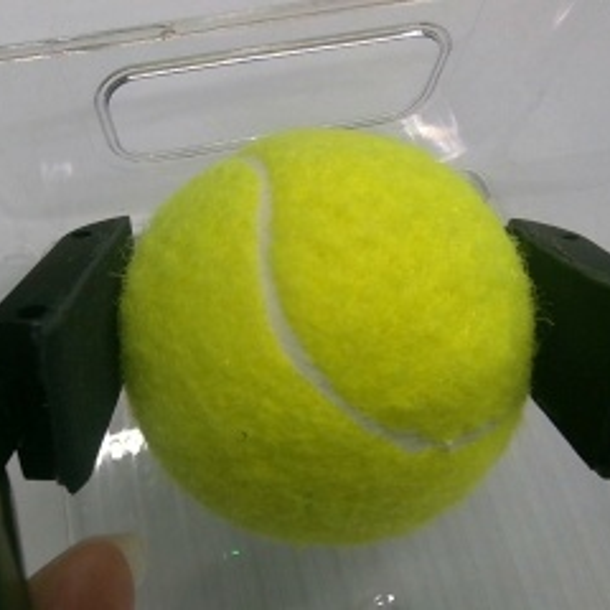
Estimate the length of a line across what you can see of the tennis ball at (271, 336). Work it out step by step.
Real size ≈ 6.6 cm
Endpoints: (123, 336), (532, 336)
Size in pixels = 532 − 123 = 409 px
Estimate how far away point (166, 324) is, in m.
0.084
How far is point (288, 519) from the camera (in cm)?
8.3
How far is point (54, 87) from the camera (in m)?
0.124
